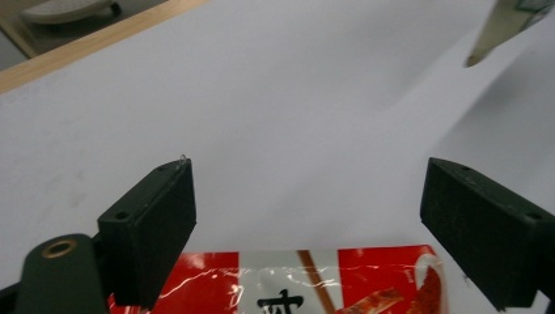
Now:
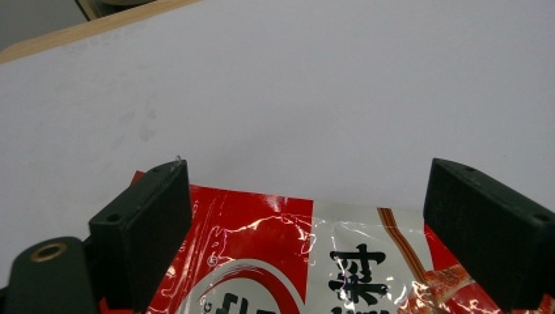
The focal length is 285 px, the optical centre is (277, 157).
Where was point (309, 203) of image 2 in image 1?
[235, 255]
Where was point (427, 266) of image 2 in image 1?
[337, 305]
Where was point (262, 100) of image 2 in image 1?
[191, 145]
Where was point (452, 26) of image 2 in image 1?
[366, 45]
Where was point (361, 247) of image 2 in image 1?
[283, 293]
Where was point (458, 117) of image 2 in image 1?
[372, 140]
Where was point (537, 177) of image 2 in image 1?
hidden
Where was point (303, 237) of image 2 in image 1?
[231, 291]
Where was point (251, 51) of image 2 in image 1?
[178, 92]
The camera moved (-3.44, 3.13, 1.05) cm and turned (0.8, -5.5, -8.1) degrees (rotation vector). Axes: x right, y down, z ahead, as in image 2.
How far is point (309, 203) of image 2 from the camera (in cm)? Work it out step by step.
Same point in image 1: (235, 255)
Lens distortion: small
With the camera's turn undone = (235, 255) rotated by (-0.8, 5.5, 8.1) degrees = (249, 253)
Disparity in x = 249 - 309 = -60 px
Pixels from centre = 249 - 277 = -28 px
Depth = (focal length × move right - pixels from centre × move ahead) / disparity = (285 × (-3.44) - (-28) × 1.05) / (-60) = (-980.4 - (-29.4)) / (-60) = -951 / (-60) = 15.8 cm
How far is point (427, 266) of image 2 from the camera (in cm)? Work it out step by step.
Same point in image 1: (337, 305)
Lens distortion: small
With the camera's turn undone = (337, 305) rotated by (-0.8, 5.5, 8.1) degrees = (344, 323)
Disparity in x = 344 - 427 = -83 px
Pixels from centre = 344 - 277 = 67 px
Depth = (focal length × move right - pixels from centre × move ahead) / disparity = (285 × (-3.44) - 67 × 1.05) / (-83) = (-980.4 - 70.35) / (-83) = -1050.75 / (-83) = 12.7 cm
